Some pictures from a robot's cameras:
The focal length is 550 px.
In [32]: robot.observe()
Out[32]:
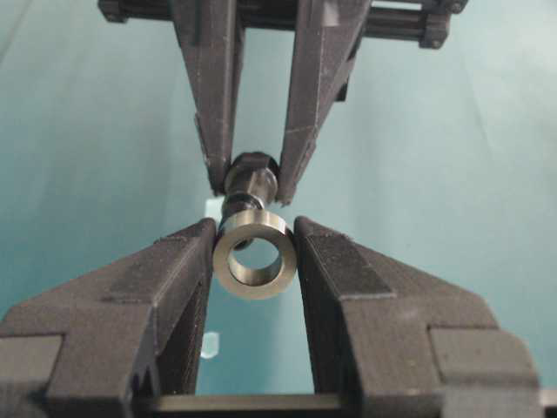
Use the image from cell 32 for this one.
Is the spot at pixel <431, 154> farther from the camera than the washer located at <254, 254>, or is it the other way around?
spot at pixel <431, 154>
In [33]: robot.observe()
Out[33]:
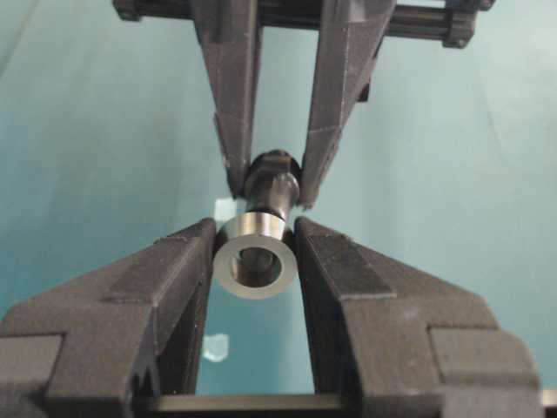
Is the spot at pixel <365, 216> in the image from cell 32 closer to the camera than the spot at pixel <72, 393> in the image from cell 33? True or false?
False.
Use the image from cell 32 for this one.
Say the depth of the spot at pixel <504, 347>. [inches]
2.8
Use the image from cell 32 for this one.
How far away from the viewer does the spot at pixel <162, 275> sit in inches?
3.8
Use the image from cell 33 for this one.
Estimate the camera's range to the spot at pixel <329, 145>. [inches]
5.7
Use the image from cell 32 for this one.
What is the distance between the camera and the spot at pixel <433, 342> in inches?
2.8
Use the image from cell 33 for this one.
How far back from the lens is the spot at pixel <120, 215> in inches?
12.5
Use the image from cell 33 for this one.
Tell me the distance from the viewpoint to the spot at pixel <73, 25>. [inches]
16.1
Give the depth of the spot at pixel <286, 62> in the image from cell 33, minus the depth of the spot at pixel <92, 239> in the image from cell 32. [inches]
4.5
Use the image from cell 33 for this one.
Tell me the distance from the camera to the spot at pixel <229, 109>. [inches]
5.7
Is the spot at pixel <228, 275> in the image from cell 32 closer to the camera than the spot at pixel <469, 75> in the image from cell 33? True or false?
True.
